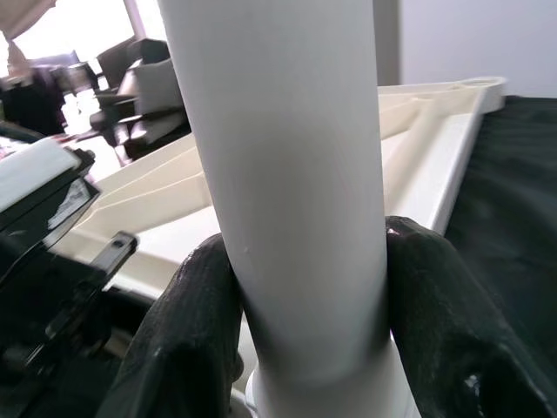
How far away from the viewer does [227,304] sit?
67 millimetres

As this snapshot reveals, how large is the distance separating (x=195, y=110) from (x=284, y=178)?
0.021 meters

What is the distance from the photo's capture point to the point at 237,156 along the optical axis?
0.200ft

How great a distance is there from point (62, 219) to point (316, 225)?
0.103m

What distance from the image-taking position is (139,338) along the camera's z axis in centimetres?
6.0

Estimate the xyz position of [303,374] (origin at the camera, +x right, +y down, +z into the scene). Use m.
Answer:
(0.005, 0.037, 0.075)

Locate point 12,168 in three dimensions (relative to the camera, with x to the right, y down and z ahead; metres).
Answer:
(-0.087, -0.011, 0.114)

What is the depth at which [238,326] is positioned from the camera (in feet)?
0.236

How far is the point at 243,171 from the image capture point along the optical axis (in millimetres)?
62

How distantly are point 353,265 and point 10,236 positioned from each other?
10.7 cm

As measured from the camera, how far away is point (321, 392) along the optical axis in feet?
0.249

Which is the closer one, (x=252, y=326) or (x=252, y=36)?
(x=252, y=36)

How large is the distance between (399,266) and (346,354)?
22mm

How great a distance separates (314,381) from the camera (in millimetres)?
76

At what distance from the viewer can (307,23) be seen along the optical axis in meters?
0.055

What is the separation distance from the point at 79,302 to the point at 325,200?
0.131 meters

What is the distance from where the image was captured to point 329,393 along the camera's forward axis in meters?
0.076

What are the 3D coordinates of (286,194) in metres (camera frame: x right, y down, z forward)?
(0.001, -0.002, 0.061)

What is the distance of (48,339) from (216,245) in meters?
0.105

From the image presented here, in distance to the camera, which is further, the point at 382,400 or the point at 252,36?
the point at 382,400
